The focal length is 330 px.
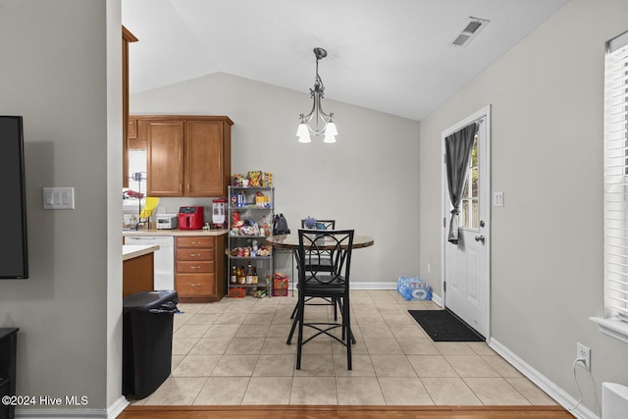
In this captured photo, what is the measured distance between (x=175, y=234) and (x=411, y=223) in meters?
3.19

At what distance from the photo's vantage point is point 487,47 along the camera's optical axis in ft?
8.56

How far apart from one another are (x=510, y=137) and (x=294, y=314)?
8.38 feet

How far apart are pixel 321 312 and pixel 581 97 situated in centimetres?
296

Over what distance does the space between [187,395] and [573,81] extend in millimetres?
3034

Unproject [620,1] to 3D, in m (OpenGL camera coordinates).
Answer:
(1.51, 1.03, -1.61)

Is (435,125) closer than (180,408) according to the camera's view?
No

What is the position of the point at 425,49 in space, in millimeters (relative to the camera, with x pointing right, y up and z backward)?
(966, 1388, -2836)

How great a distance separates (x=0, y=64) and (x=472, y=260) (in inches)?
150

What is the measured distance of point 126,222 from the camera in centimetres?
461

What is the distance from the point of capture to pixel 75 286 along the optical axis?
1.84m

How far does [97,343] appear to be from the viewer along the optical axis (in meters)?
1.84

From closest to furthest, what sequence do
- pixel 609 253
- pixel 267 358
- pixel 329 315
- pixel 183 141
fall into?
pixel 609 253 → pixel 267 358 → pixel 329 315 → pixel 183 141

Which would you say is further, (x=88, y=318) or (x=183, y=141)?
(x=183, y=141)

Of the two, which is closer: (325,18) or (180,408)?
(180,408)

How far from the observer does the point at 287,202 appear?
15.3ft

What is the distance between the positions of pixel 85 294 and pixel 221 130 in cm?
288

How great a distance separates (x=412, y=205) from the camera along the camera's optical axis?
4.72 meters

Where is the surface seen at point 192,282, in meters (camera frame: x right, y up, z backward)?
(-1.51, -0.90, -4.07)

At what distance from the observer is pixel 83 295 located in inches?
72.4

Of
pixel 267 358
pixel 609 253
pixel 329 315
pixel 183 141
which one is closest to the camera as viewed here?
pixel 609 253

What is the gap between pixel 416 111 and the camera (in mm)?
4316

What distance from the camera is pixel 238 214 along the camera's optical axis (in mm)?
4523
